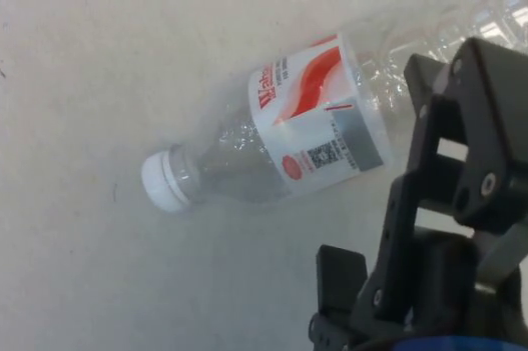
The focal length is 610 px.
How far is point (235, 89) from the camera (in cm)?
32.0
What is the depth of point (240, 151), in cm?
28.1
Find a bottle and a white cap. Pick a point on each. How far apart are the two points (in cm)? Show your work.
Bottle: pixel (323, 115), depth: about 26.5 cm
White cap: pixel (158, 179), depth: about 30.6 cm
Offset across the image: about 8.5 cm
Depth offset = 30.6 - 26.5 = 4.1 cm
Straight-line distance = sqrt(offset across the image^2 + depth offset^2) = sqrt(8.5^2 + 4.1^2) = 9.4 cm
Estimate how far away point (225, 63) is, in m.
0.311
